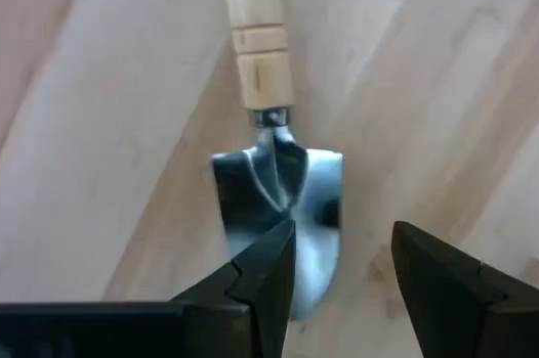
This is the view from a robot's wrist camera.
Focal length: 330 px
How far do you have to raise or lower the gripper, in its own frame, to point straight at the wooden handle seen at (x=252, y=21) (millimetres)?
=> up by 67 mm
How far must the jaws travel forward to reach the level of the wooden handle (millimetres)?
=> around 30 mm
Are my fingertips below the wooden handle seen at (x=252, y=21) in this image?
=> yes
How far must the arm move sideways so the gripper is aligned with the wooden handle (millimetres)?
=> left by 32 mm
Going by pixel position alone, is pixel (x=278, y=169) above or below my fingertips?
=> above
